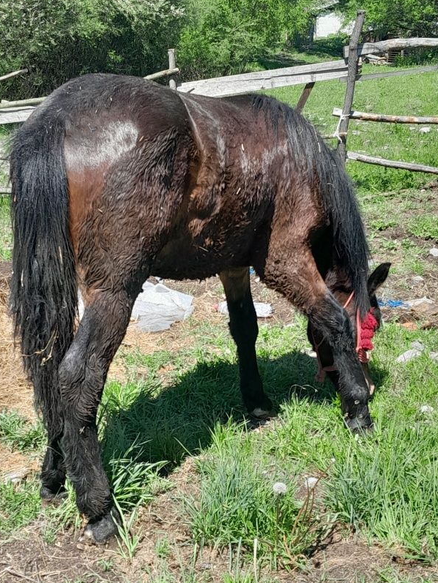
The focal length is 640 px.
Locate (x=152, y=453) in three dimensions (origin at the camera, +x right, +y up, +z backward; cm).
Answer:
(-37, -91, -361)

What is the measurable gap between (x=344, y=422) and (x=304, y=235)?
1148 millimetres

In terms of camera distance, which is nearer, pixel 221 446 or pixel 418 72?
pixel 221 446

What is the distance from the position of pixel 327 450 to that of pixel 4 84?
18.1 meters

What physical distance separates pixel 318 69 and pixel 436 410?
6.75 meters

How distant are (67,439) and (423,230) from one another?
568 centimetres

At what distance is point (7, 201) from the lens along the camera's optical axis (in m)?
9.21

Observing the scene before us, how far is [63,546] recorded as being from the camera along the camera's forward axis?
116 inches

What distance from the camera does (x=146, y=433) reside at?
375cm

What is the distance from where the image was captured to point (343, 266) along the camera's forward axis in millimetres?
3831

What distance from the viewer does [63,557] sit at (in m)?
2.87

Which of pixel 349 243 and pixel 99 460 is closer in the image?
pixel 99 460

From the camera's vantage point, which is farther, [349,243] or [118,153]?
[349,243]

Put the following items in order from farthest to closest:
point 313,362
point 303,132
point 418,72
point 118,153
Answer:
point 418,72 > point 313,362 > point 303,132 > point 118,153

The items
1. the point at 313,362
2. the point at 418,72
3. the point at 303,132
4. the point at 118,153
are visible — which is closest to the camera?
the point at 118,153

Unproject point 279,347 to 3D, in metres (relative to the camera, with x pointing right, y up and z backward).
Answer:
(0.48, -0.45, -5.08)

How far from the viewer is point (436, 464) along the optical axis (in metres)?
3.16

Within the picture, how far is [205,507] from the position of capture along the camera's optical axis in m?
2.91

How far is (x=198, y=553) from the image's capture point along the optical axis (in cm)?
287

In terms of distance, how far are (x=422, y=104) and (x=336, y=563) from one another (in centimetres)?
1617

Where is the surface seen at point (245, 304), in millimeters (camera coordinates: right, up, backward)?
(167, -85, -4119)

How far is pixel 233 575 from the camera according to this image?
8.62ft

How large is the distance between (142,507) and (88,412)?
0.65 m
